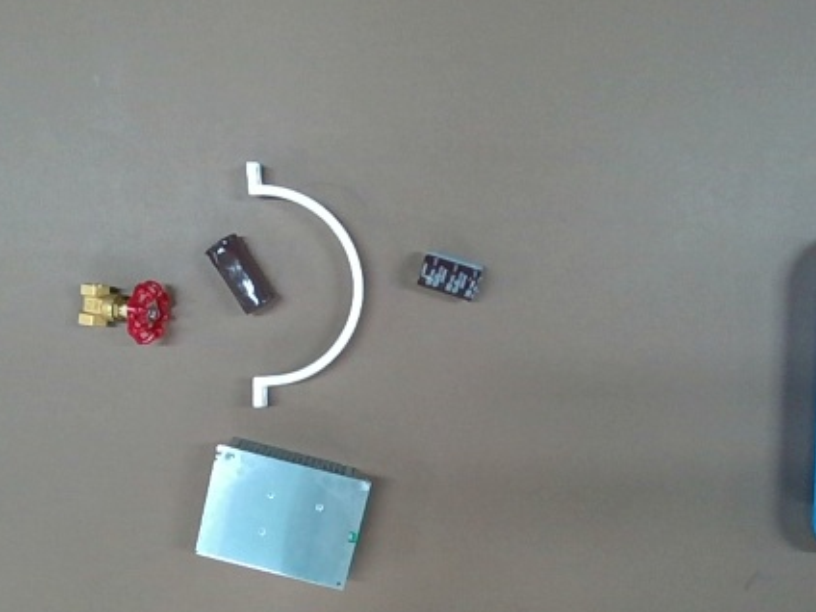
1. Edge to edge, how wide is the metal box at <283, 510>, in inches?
My estimate is 5.0 in.
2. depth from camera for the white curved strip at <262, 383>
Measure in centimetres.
Approximately 61.8 cm.
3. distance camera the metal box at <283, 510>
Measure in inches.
24.4 in.
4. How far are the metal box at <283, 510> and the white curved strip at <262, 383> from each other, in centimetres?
Best guess: 10.7 cm.
